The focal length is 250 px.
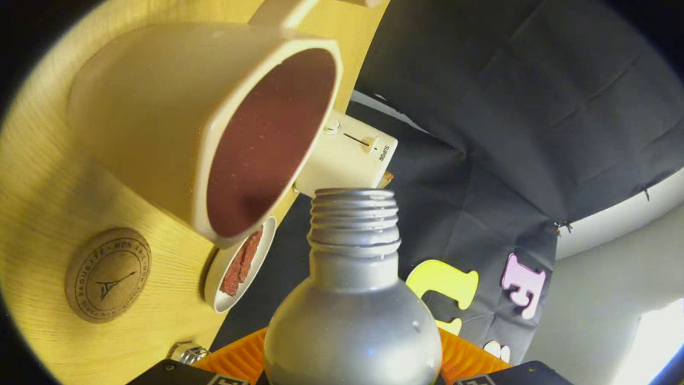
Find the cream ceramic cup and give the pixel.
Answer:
(200,128)

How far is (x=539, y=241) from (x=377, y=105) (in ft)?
3.693

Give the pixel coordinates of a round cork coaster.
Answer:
(107, 276)

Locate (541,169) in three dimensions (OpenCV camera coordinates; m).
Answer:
(0.935, -0.164, 0.915)

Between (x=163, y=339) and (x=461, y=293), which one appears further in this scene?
(x=461, y=293)

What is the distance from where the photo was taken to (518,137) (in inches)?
33.56

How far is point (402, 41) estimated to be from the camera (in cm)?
70.9

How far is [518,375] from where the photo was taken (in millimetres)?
47

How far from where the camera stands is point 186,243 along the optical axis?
0.226 meters

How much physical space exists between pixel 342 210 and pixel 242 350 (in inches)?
3.30

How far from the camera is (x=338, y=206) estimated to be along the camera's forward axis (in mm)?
76

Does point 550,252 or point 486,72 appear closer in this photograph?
point 486,72

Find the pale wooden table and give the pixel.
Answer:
[43,189]

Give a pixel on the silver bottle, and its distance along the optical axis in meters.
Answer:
(354, 344), 0.059 meters

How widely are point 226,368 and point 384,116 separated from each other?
3.558ft

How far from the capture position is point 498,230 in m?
0.938

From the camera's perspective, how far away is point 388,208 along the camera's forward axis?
3.10 inches

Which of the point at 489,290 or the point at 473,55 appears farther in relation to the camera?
the point at 489,290

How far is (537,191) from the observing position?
1019mm

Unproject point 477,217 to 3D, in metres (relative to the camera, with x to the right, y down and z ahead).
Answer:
(0.560, 0.105, 0.928)

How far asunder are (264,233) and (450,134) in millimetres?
917
